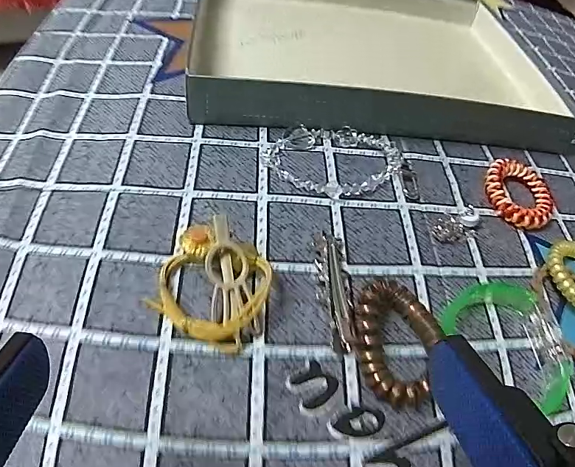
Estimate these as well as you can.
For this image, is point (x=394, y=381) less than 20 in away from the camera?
Yes.
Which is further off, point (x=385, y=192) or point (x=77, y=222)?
Point (x=385, y=192).
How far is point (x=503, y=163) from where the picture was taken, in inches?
10.8 in.
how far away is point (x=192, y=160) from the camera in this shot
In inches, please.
9.8 in.
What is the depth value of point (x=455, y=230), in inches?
9.5 in.
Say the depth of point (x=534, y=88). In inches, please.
13.5 in.
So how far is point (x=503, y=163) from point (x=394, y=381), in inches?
6.9 in.
